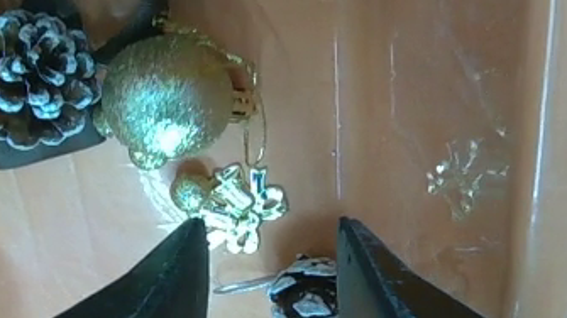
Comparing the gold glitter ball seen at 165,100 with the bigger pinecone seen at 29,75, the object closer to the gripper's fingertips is the gold glitter ball.
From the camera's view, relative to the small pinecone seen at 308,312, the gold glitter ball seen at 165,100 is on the left.
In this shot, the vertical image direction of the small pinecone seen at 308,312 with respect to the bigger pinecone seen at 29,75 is down.
